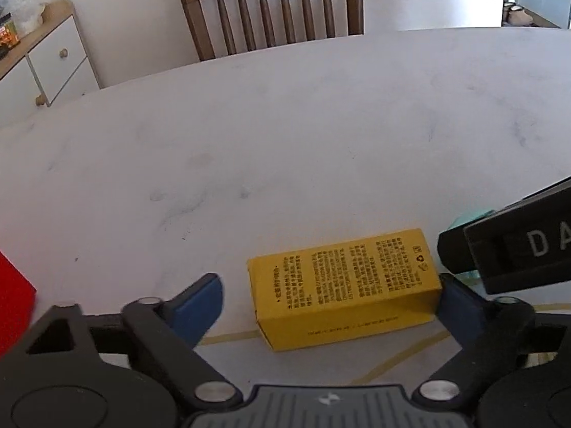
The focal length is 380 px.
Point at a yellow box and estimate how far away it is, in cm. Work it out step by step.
Pixel: (370, 286)
Edge pixels: (254, 307), (437, 274)
Apparent size = √((437 − 254)² + (307 − 274)²) = 186 px
True size ≈ 6.9 cm
Distance = focal length × true size / apparent size = 380 × 6.9 / 186 = 14.1 cm
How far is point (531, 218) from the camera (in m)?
0.096
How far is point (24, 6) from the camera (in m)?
0.645
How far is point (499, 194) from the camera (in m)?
0.206
